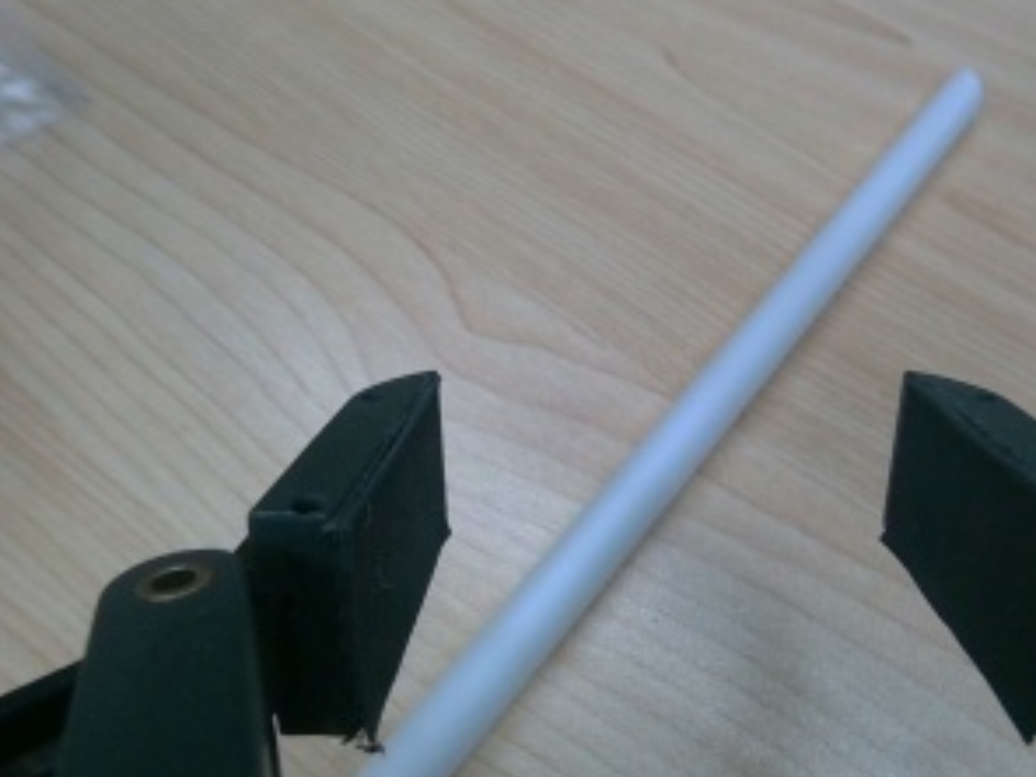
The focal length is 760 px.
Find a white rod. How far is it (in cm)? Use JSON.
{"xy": [432, 743], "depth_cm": 12.8}
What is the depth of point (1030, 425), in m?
0.083
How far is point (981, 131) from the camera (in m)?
0.209
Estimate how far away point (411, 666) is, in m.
0.138
